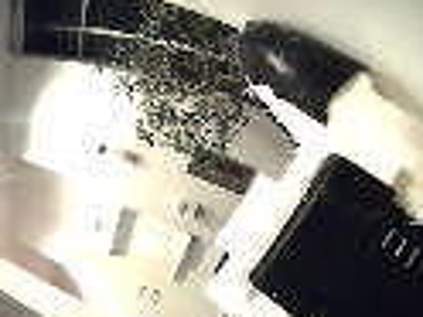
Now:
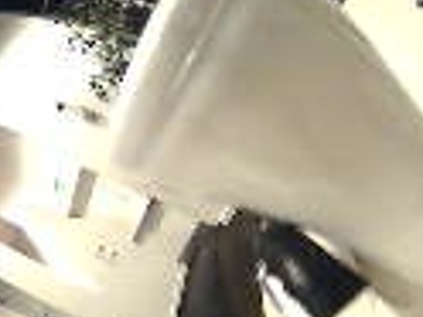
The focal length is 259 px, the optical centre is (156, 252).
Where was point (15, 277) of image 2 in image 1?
[57, 315]
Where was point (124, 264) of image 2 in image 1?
[166, 303]
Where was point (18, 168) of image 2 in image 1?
[59, 208]
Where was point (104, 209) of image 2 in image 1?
[145, 248]
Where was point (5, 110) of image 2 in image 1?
[44, 151]
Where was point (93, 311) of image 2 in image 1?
out of view
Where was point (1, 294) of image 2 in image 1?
out of view
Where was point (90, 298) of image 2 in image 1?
out of view
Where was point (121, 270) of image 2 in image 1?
[163, 310]
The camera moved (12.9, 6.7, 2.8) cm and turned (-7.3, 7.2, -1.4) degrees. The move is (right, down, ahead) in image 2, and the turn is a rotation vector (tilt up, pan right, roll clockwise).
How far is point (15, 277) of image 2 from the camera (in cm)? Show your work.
Match in image 1: (57, 315)
Lens distortion: too large to triangulate
Depth ~ 324.4 cm
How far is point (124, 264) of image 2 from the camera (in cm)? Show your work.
Match in image 1: (166, 303)
Lens distortion: small
Without the rotation = (166, 303) rotated by (7.3, -7.2, 1.4) degrees = (133, 269)
Shift in x = 133 - 124 = 9 px, too small to triangulate
Depth ~ 416.3 cm
